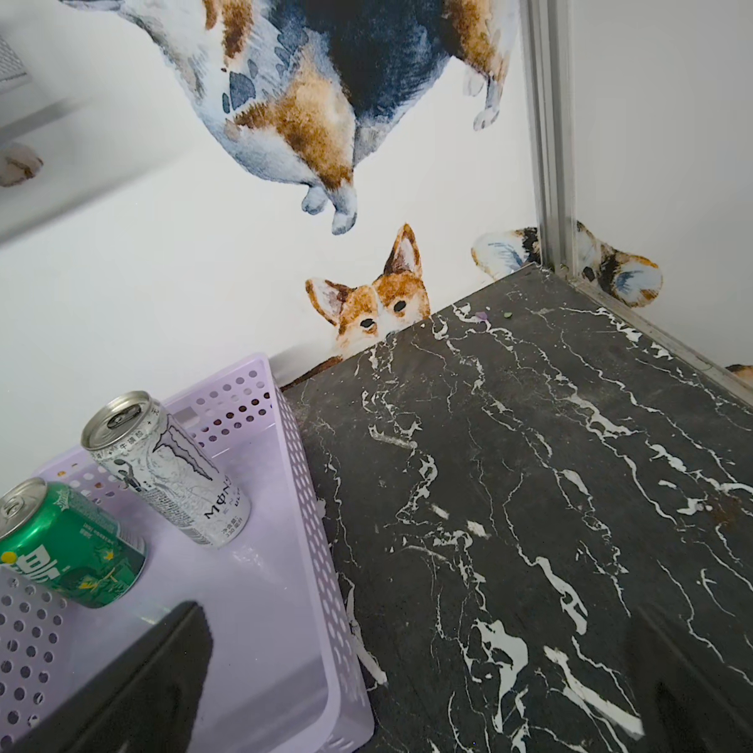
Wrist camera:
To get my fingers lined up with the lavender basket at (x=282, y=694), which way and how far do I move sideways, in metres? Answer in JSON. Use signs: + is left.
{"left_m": 0.095}
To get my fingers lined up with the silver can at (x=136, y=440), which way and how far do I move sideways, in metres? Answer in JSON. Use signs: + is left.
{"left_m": 0.206}
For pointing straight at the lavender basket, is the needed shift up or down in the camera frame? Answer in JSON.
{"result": "down"}
